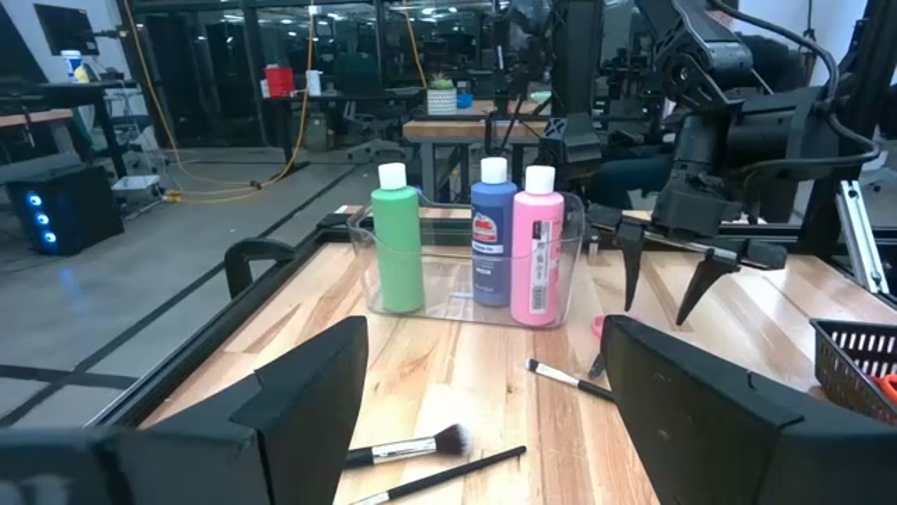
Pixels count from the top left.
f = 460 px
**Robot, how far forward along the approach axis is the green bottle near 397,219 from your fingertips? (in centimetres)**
Around 35.9 cm forward.

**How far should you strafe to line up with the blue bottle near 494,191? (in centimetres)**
It's 3.0 cm to the right.

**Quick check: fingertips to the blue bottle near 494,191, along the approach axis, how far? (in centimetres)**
Around 35.1 cm to go.

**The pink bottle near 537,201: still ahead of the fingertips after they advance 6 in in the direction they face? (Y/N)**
Y

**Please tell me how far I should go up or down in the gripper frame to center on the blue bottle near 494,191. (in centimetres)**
The TCP, moving up or down in the gripper's frame to center on the blue bottle near 494,191, needs to go 3.8 cm down.

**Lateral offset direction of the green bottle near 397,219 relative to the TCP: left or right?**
For the green bottle near 397,219, it's left.

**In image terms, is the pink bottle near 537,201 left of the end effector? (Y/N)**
N

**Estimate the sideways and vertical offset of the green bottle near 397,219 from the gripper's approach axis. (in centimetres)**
The gripper should go 6.8 cm to the left and 6.9 cm down.

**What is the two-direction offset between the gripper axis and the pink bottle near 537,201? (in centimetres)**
To center the pink bottle near 537,201 on the tool axis, the gripper moves 7.0 cm to the right and 4.3 cm down.

